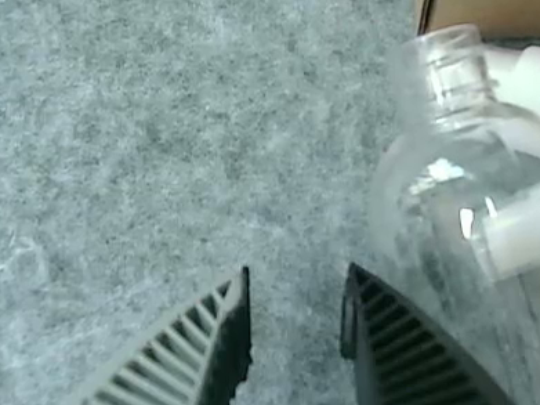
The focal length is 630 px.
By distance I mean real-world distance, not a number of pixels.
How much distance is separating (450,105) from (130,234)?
0.086 m

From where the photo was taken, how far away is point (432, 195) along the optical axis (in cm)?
13.8

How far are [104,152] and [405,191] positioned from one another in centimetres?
8.0

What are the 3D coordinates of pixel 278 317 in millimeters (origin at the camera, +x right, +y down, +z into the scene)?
(2, 29, 159)

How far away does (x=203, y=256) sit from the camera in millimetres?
162

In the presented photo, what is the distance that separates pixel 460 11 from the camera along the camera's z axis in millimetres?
152

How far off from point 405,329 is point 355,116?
0.223 ft

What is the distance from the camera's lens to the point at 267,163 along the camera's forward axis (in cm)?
16.5

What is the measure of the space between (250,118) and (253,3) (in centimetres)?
3.2

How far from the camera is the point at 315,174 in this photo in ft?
0.536

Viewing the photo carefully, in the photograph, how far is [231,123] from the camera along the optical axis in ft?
0.548

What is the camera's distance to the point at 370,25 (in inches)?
6.59

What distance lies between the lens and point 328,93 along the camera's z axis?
166 millimetres

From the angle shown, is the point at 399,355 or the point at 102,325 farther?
the point at 102,325

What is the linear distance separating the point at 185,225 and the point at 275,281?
0.090 ft

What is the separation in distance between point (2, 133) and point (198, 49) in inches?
2.23

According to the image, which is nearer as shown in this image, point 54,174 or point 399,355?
point 399,355

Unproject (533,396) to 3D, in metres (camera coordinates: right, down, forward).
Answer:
(0.056, 0.041, 0.131)

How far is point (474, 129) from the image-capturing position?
13.6 centimetres

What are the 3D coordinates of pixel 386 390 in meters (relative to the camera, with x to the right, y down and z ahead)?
(0.018, 0.030, 0.098)

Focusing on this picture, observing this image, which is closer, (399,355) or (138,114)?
(399,355)
